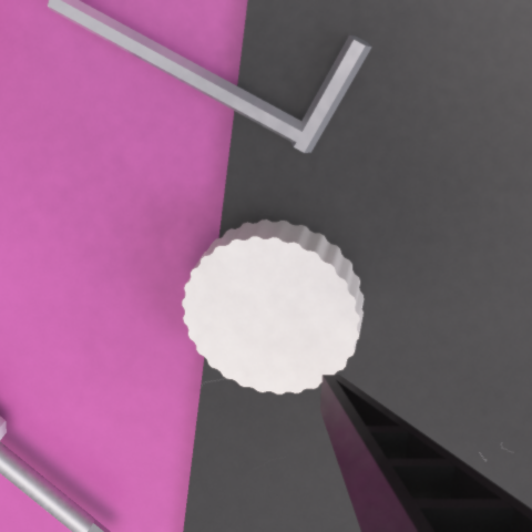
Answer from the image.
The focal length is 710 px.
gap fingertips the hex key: 8 cm.
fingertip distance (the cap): 5 cm.
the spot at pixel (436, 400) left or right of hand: Right.
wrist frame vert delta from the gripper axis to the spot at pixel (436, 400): Down 2 cm.
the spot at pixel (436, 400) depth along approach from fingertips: 4 cm.
